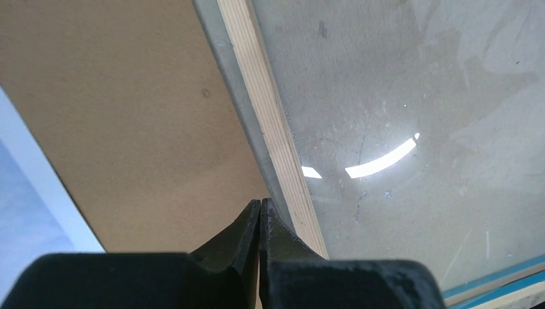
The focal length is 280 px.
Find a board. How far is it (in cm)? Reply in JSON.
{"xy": [128, 116], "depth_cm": 17.2}
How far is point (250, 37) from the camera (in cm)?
16.7
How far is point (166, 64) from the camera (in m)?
0.165
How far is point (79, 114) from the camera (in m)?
0.167
